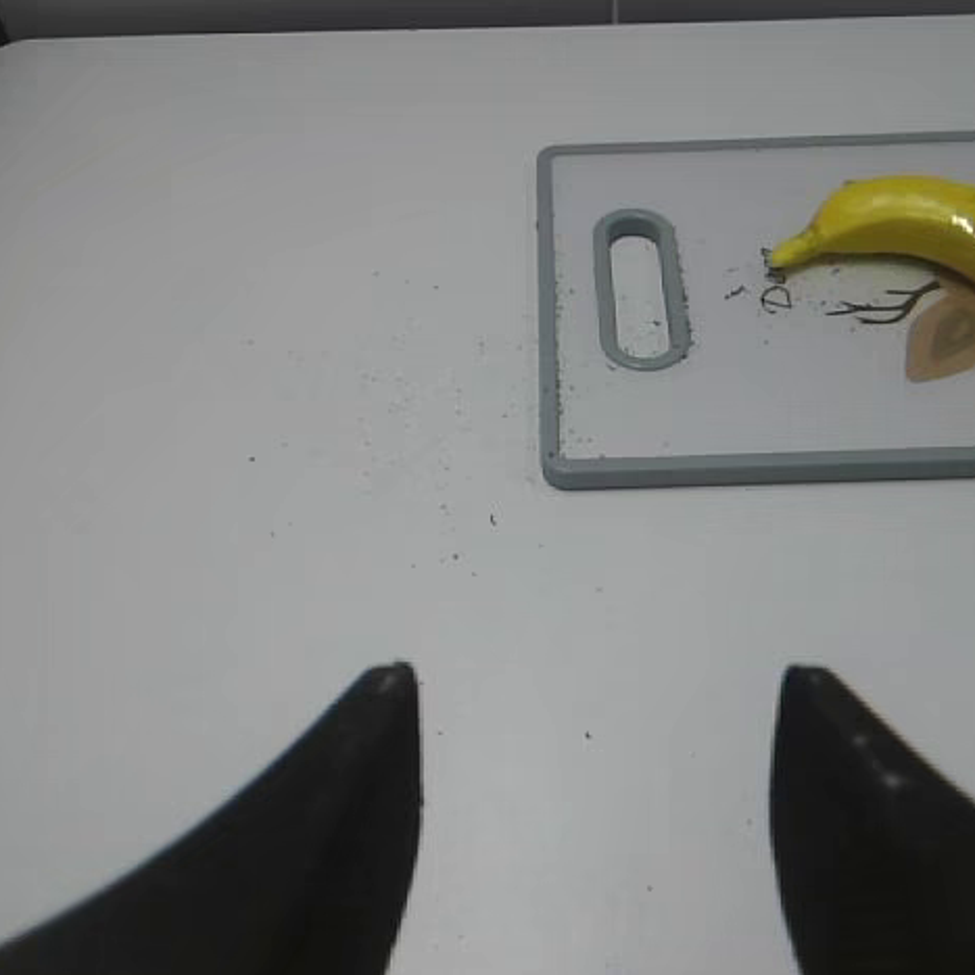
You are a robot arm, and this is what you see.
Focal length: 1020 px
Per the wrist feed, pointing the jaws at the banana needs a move up.
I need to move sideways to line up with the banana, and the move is 16.4 centimetres to the right.
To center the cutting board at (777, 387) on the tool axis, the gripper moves 8.2 centimetres to the right and 4.7 centimetres down.
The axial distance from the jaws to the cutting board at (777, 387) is 32.3 centimetres.
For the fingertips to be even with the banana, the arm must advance 35.8 centimetres.
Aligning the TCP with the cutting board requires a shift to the right.
